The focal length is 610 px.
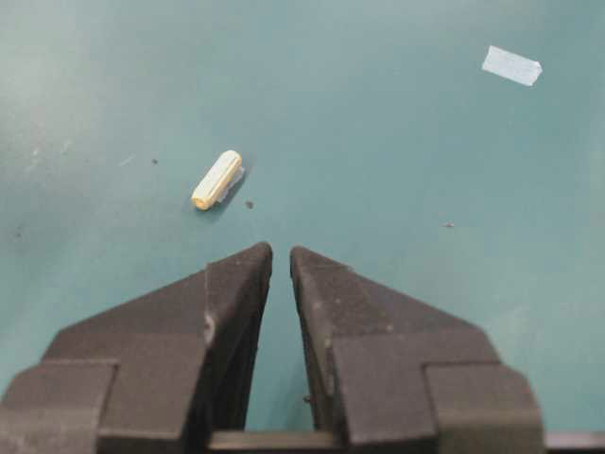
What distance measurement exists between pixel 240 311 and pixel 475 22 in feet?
0.728

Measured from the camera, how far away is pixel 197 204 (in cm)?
20.8

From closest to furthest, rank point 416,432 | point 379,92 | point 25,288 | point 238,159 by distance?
point 416,432, point 25,288, point 238,159, point 379,92

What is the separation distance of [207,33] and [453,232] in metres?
0.130

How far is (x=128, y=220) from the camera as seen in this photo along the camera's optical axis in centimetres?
20.5

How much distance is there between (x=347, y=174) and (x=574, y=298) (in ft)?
0.299

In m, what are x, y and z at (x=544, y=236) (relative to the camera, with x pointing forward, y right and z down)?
(0.227, 0.091, 0.001)

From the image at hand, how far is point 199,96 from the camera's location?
238mm

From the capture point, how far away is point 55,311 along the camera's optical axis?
0.610 ft

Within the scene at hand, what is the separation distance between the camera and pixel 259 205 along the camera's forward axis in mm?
216

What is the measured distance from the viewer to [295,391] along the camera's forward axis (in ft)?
0.605

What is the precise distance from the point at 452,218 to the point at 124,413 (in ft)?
0.555

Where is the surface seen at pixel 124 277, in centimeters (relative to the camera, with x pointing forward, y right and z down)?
(19.5, -5.5, 1.3)

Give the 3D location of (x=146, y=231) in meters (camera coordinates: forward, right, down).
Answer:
(0.204, -0.051, -0.001)

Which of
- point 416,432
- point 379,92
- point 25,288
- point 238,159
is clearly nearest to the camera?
point 416,432

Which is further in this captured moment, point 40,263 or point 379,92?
point 379,92

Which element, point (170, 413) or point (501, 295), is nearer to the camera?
point (170, 413)

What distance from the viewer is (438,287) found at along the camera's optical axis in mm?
209

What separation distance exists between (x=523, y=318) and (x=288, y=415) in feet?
0.286

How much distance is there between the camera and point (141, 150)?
0.221 m

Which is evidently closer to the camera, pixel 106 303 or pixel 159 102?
pixel 106 303

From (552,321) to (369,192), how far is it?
0.253 ft

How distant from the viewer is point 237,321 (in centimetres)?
11.9
